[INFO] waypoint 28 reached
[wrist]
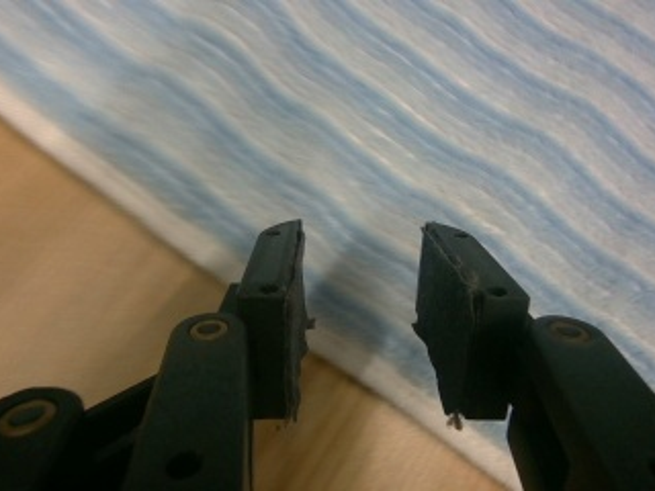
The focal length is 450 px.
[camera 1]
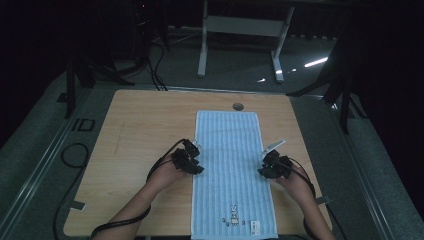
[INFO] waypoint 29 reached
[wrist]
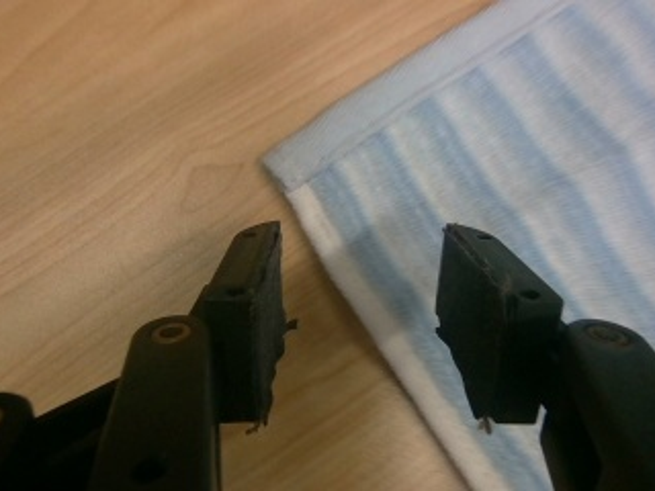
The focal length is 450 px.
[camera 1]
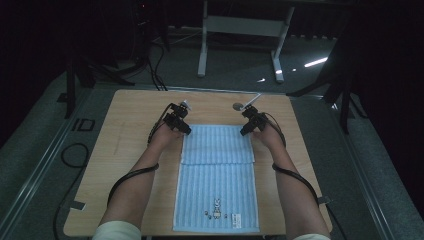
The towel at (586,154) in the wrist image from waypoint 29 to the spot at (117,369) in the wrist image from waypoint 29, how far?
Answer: approximately 5.9 inches
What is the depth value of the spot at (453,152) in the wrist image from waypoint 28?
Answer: approximately 5.6 inches
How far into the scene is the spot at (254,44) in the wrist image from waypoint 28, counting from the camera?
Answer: approximately 5.5 inches
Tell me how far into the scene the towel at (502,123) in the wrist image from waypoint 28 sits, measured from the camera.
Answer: approximately 5.7 inches
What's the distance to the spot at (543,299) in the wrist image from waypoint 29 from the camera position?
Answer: approximately 2.8 inches
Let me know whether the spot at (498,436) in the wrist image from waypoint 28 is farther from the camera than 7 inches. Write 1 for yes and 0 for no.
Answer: 0
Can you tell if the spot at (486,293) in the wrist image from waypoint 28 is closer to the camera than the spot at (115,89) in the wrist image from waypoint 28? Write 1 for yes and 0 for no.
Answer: 1
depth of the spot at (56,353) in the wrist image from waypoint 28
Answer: approximately 4.6 inches
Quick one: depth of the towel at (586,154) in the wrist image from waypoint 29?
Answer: approximately 5.3 inches
